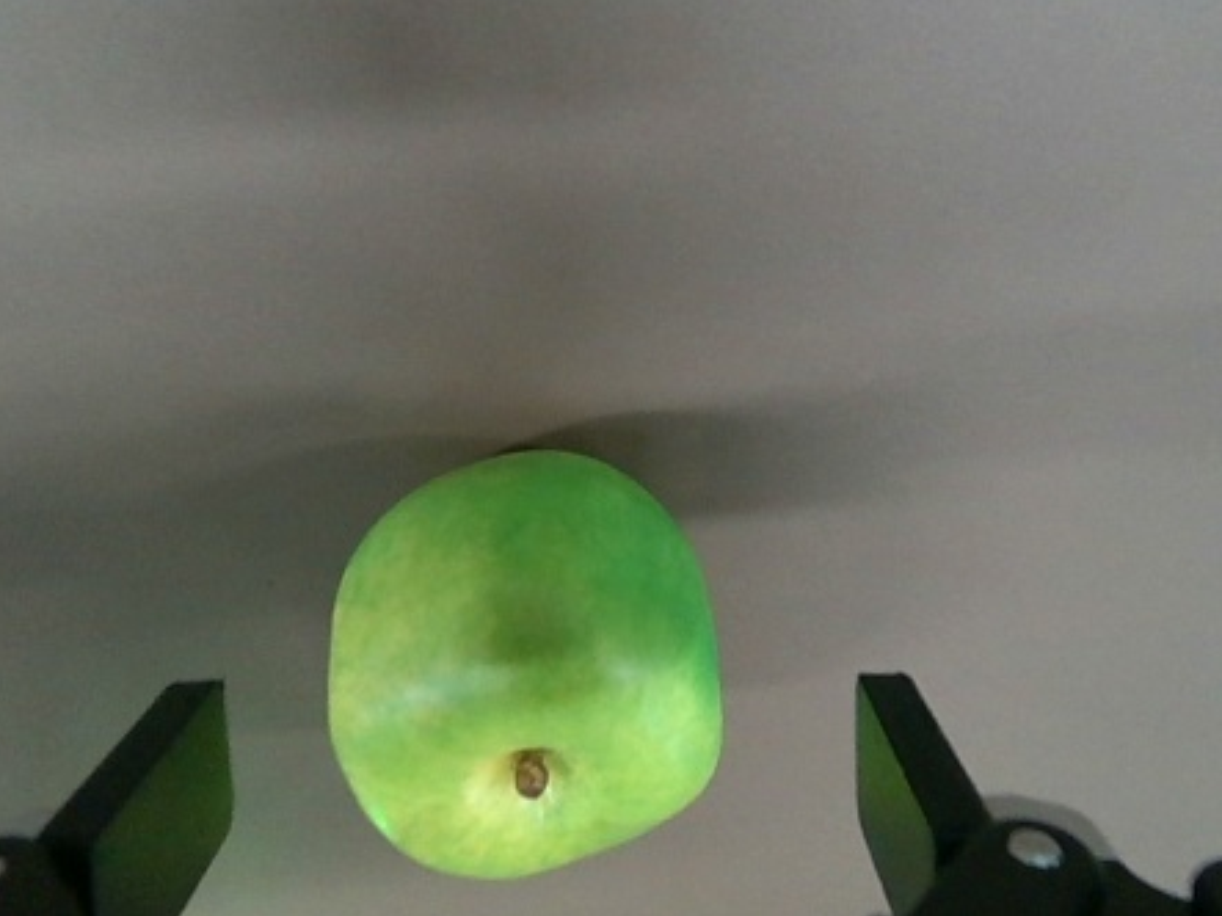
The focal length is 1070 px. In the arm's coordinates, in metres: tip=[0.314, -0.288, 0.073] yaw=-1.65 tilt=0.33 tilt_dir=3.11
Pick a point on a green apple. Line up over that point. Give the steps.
Green apple: pixel (525, 666)
Where the gripper would land: (548, 557)
Offset right in the image ≈ -0.004 m
Offset up in the image ≈ -0.011 m
Image right, in the arm's axes = (cos(yaw), sin(yaw)) = (cos(-1.65), sin(-1.65)) = (-0.079, -0.997)
Image up, in the arm's axes = (-sin(yaw), cos(yaw)) = (0.997, -0.079)
Move = offset right * image right + offset up * image up = -0.004 * (-0.079, -0.997) + (-0.011) * (0.997, -0.079) = (-0.011, 0.005) m
Goal = tip + move = (0.314, -0.288) + (-0.011, 0.005) = (0.303, -0.283) m
Length of the move = sqrt((-0.011)^2 + 0.005^2) = 0.012 m
Lined up to begin with (within 0.02 m)? 0.012 < 0.02, so yes
